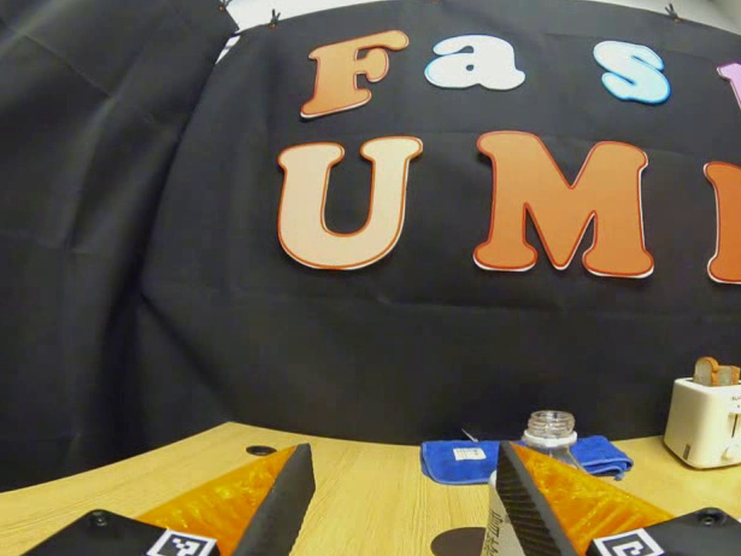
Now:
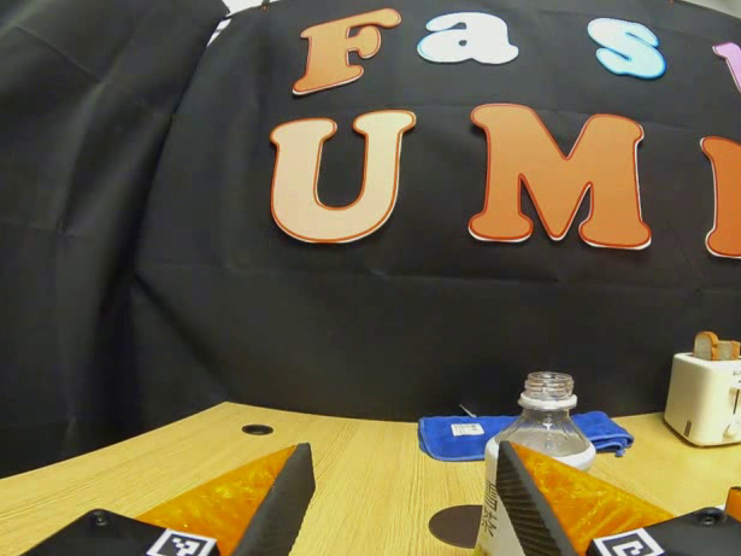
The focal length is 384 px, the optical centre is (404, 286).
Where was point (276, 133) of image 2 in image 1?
[284, 156]
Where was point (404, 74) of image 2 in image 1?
[411, 99]
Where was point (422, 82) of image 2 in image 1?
[429, 108]
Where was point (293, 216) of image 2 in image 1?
[300, 241]
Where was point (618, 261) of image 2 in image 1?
[621, 289]
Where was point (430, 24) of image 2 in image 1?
[438, 47]
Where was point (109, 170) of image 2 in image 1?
[117, 189]
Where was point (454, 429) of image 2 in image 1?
[457, 454]
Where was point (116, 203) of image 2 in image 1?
[123, 222]
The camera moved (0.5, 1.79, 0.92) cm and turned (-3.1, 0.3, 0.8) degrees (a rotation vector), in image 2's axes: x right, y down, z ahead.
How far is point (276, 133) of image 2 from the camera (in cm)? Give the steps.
Same point in image 1: (284, 156)
Lens distortion: too large to triangulate
Estimated depth ≈ 73.3 cm
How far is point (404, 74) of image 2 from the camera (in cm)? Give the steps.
Same point in image 1: (411, 99)
Lens distortion: too large to triangulate
Estimated depth ≈ 70.3 cm
